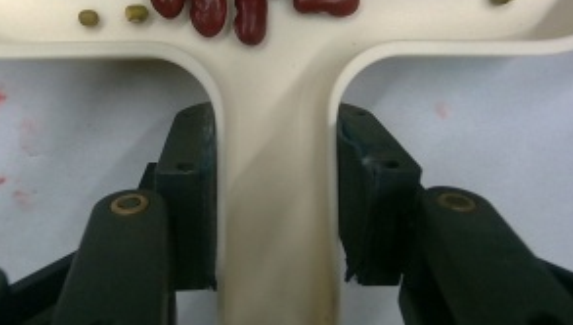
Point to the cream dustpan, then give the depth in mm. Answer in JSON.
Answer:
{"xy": [278, 116], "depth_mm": 100}

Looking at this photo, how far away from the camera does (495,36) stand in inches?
4.19

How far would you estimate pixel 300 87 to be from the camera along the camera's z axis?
3.96 inches

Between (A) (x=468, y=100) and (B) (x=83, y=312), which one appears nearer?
(B) (x=83, y=312)

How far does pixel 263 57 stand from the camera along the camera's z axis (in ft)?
0.327

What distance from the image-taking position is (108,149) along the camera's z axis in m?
0.104

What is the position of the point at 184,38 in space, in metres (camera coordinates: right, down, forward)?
(-0.024, -0.029, 0.097)

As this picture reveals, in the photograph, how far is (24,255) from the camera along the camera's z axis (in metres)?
0.103

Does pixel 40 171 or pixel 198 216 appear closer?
pixel 198 216

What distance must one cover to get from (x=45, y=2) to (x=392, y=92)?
0.086 meters

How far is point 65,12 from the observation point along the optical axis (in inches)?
3.69

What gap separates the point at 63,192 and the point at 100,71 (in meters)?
0.032

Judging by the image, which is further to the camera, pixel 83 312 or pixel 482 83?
pixel 482 83

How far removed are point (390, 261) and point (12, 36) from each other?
0.309ft

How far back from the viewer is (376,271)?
0.076 metres

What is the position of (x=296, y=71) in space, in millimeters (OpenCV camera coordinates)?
(2, -21, 101)

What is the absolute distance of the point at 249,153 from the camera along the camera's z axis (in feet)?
0.325

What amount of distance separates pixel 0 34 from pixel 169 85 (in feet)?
0.128
